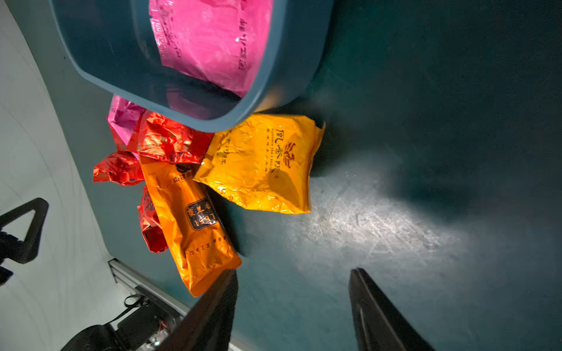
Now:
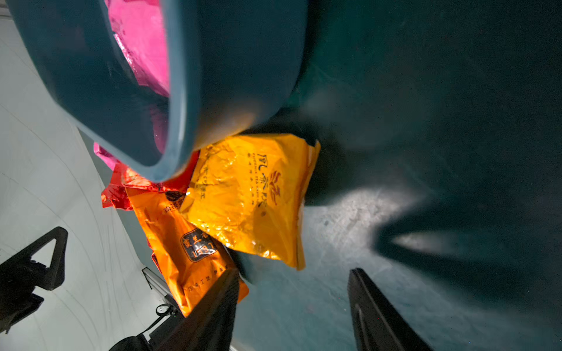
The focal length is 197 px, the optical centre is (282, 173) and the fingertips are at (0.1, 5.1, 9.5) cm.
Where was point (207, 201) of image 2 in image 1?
[227, 166]
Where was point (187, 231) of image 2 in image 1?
[192, 201]
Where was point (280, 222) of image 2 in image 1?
[292, 182]
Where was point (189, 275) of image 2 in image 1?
[191, 241]
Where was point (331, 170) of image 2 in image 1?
[330, 148]
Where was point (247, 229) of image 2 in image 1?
[263, 188]
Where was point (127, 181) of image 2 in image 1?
[143, 148]
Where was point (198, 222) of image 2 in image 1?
[216, 184]
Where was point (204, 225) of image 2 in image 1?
[221, 187]
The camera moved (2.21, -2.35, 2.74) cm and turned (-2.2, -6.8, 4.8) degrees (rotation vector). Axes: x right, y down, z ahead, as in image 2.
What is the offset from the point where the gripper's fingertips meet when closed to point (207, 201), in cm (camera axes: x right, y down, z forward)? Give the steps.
Same point in image 1: (227, 166)
Lens distortion: small
With the camera's turn undone = (227, 166) rotated by (2.2, 6.8, -4.8) degrees = (251, 162)
Disparity in x = 251 - 207 = 44 px
Pixels from centre = 251 - 282 = -31 px
Depth = (focal length * move right - pixels from centre * move ahead) / disparity = (197 * 2.21 - (-31) * 2.74) / 44 = (435.37 - (-84.94)) / 44 = 520.31 / 44 = 11.8 cm
Right of the camera ≈ -4.5 cm
Down from the camera ≈ 1.5 cm
Offset = (right, down, depth) - fingertips = (-4.5, 1.5, 11.8) - (0.1, 5.1, 9.5) = (-4.6, -3.6, 2.3) cm
Between the fingers? no
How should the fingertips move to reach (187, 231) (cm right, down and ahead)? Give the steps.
Same point in image 1: (192, 201)
Lens distortion: small
With the camera's turn undone = (192, 201) rotated by (2.2, 6.8, -4.8) degrees = (221, 198)
Disparity in x = 221 - 187 = 34 px
Pixels from centre = 221 - 282 = -61 px
Depth = (focal length * move right - pixels from centre * move ahead) / disparity = (197 * 2.21 - (-61) * 2.74) / 34 = (435.37 - (-167.14)) / 34 = 602.51 / 34 = 17.7 cm
Right of the camera ≈ -8.5 cm
Down from the camera ≈ 4.9 cm
Offset = (right, down, depth) - fingertips = (-8.5, 4.9, 17.7) - (0.1, 5.1, 9.5) = (-8.6, -0.2, 8.2) cm
Between the fingers? no
